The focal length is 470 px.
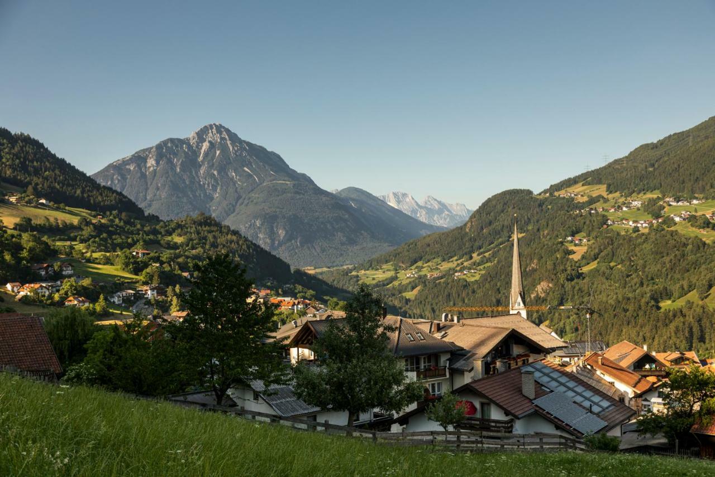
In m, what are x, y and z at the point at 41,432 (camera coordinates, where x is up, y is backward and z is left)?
(-2.24, -5.45, 3.65)

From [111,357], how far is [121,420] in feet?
68.9

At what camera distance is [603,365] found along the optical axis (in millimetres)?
64625

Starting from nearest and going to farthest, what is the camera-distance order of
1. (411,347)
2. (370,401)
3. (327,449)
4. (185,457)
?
(185,457) → (327,449) → (370,401) → (411,347)

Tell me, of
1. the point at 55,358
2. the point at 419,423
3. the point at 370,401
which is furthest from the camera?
the point at 419,423

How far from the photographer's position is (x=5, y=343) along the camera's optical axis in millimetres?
28562

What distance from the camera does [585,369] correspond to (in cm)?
5681

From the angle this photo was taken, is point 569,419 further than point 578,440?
Yes

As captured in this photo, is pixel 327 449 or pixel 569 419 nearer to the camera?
pixel 327 449

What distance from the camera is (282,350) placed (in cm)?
2936

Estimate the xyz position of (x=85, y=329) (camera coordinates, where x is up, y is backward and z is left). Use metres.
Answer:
(-7.46, -38.91, 22.45)

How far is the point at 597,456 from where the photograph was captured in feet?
60.0

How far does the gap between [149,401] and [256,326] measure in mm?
12914

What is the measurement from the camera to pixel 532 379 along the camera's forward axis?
32094mm

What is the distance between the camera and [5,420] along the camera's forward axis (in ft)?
18.5

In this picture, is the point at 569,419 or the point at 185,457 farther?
the point at 569,419

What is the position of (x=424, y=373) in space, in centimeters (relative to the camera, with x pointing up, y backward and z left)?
(-1248, -4356, -621)

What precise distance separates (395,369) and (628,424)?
34.3 meters

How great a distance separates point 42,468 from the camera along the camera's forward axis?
437cm

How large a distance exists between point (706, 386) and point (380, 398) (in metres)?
23.1

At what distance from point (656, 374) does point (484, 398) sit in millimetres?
53232

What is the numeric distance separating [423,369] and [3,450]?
4172 centimetres

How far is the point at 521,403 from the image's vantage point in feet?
102
